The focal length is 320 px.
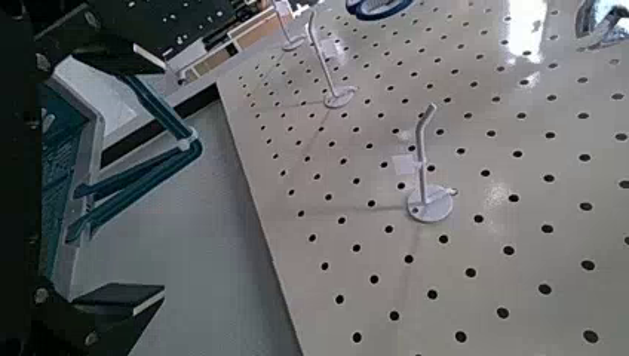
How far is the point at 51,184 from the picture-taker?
302mm

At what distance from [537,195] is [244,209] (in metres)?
0.274

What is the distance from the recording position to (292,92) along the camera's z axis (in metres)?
0.409

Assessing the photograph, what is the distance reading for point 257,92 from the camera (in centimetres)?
44.1

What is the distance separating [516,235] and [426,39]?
0.254 metres

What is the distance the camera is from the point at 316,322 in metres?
0.229

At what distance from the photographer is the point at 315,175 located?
31.2 centimetres

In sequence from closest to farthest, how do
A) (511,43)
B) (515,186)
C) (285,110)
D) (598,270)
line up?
(598,270)
(515,186)
(511,43)
(285,110)

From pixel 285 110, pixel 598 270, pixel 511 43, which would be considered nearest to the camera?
pixel 598 270

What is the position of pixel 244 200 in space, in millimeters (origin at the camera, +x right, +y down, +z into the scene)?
(-82, 24, 369)

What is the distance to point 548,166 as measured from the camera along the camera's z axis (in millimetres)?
232

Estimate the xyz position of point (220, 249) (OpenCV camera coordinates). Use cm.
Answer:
(-10.1, 7.4, 34.0)

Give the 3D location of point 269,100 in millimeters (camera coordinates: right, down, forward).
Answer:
(-61, -105, 419)

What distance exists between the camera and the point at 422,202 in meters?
0.249

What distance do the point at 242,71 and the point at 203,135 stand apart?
0.115 meters

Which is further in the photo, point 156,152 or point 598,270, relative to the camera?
point 156,152

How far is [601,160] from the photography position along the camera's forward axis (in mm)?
221

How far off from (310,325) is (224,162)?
26.1 centimetres

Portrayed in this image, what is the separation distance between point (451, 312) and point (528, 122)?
0.167 meters

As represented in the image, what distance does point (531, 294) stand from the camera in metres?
0.191

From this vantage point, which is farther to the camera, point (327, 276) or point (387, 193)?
point (387, 193)

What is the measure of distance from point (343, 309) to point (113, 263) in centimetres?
31.6

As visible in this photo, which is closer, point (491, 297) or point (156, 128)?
point (491, 297)
